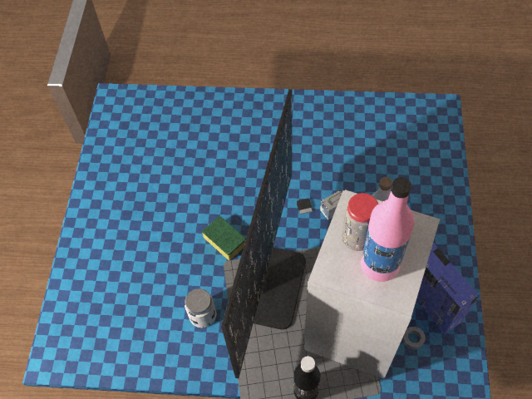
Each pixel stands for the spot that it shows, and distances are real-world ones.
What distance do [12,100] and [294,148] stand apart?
70.80 inches

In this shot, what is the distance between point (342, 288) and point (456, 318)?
0.451 meters

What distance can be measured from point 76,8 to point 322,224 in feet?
5.557

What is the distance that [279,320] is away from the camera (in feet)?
5.536

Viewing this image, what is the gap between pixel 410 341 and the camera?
5.384 ft

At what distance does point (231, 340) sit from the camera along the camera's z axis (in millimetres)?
1298

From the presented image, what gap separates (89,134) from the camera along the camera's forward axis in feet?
6.636

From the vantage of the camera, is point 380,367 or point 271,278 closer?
point 380,367

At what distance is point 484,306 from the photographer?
8.404ft

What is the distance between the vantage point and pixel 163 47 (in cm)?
330.4

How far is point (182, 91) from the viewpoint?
2096 millimetres

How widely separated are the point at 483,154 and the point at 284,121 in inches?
68.11

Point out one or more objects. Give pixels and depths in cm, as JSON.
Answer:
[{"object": "jar", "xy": [357, 220], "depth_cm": 121.9}]

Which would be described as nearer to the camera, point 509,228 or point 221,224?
point 221,224

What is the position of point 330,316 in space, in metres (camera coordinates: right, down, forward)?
(0.136, 0.247, 1.394)

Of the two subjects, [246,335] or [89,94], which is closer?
[246,335]

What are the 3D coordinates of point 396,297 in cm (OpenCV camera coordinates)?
(25.3, 18.9, 127.3)

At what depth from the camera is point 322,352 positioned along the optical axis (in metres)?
1.624
